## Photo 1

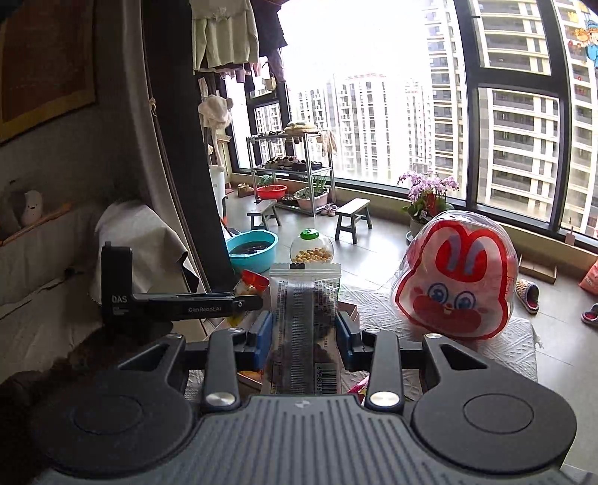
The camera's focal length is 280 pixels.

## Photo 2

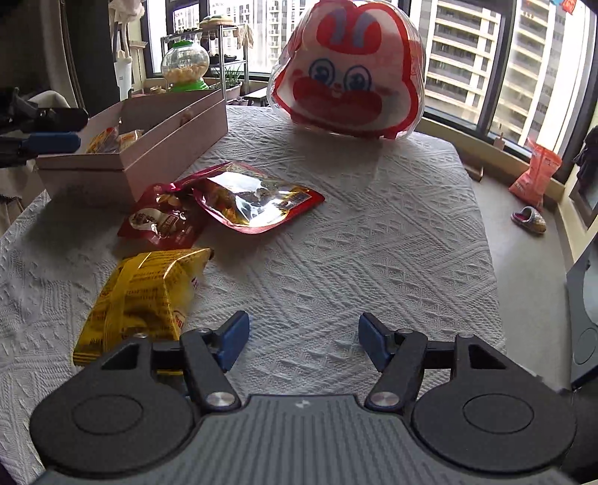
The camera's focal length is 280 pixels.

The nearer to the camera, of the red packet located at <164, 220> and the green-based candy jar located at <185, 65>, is the red packet.
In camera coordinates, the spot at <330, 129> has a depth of 34.8 cm.
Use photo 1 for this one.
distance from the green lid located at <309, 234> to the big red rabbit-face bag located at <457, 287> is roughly 27.7 cm
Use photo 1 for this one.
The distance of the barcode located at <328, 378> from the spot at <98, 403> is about 9.8 cm.
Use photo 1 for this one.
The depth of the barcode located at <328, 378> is 11.8 cm.
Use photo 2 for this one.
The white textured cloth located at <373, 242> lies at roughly 20.8 cm from the camera.
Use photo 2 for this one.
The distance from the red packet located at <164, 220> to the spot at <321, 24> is 30.0 cm.
